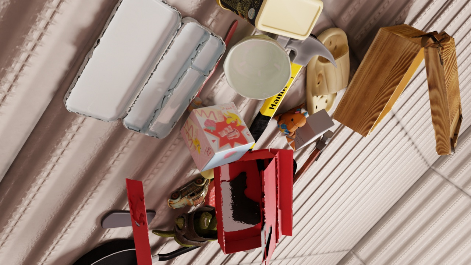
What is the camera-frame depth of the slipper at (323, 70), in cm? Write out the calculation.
Edge pixels: (327, 28), (327, 111)
Real span parallel to the image plane ≈ 19.5 cm
Span in the image = 111 - 28 = 83 px
Focal length ≈ 340 px
Distance = focal length * real span / span in the image = 340 * 19.5 / 83 = 79.9 cm
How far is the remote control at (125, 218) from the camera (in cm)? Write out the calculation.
Edge pixels: (101, 220), (155, 215)
Real span parallel to the image plane ≈ 11.5 cm
Span in the image = sqrt((155 - 101)^2 + (220 - 215)^2) = 54 px
Distance = focal length * real span / span in the image = 340 * 11.5 / 54 = 72.4 cm
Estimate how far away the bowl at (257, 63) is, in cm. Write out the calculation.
Edge pixels: (223, 67), (290, 68)
Real span parallel to the image plane ≈ 12.0 cm
Span in the image = sqrt((290 - 223)^2 + (68 - 67)^2) = 67 px
Distance = focal length * real span / span in the image = 340 * 12.0 / 67 = 60.9 cm
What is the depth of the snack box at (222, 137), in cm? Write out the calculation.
Edge pixels: (203, 107), (230, 163)
Real span parallel to the image plane ≈ 11.6 cm
Span in the image = sqrt((230 - 203)^2 + (163 - 107)^2) = 62 px
Distance = focal length * real span / span in the image = 340 * 11.6 / 62 = 63.6 cm
